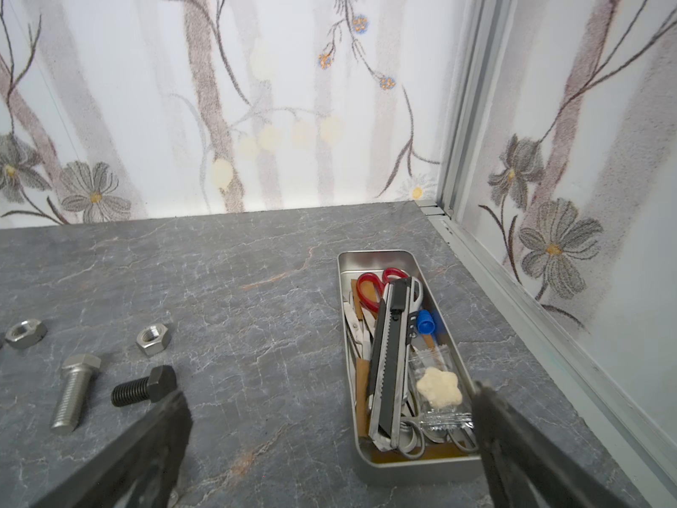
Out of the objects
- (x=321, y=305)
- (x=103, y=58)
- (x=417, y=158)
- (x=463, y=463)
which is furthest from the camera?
(x=417, y=158)

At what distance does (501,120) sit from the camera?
40.6cm

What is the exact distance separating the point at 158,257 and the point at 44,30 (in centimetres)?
30.2

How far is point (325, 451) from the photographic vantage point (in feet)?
0.656

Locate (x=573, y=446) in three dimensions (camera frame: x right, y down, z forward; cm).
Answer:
(16.0, 12.3, 20.5)

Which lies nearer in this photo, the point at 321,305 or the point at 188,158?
the point at 321,305

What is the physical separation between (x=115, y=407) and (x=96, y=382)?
3.4 centimetres

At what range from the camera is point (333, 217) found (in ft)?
1.475

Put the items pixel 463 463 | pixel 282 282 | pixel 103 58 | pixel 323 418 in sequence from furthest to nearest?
pixel 103 58, pixel 282 282, pixel 323 418, pixel 463 463

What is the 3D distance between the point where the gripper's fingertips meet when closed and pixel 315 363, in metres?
0.161

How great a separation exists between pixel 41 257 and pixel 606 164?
656 millimetres

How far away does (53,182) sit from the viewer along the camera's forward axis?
16.93 inches

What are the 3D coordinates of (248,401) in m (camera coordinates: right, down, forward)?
(-0.070, 0.107, 0.225)

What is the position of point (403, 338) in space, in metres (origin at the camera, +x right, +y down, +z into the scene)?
(0.055, 0.066, 0.246)

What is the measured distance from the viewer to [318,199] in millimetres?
515

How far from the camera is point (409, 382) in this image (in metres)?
0.225

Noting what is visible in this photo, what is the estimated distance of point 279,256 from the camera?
371 millimetres

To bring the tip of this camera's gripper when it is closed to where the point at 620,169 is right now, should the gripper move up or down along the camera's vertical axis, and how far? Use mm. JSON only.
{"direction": "up", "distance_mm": 120}

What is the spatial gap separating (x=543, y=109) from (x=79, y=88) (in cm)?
60.4

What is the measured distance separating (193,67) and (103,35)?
0.110 m

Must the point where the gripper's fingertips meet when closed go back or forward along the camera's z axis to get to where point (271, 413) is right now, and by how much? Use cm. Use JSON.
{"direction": "forward", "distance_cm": 12.2}

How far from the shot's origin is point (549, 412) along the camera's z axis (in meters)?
0.223

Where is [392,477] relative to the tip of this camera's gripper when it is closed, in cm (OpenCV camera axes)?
(3.6, 7.8, 8.2)

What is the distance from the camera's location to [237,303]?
30.6cm

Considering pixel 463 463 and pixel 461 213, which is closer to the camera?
pixel 463 463

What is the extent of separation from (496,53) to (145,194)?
1.861 ft

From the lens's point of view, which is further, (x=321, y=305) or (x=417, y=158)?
(x=417, y=158)
